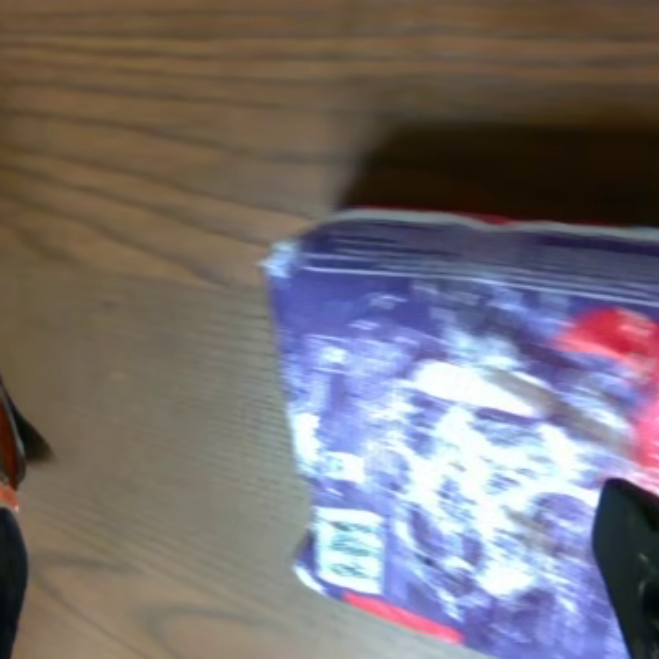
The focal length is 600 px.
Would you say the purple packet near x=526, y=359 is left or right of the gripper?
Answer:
right
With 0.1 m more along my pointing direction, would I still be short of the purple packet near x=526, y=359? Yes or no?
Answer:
no
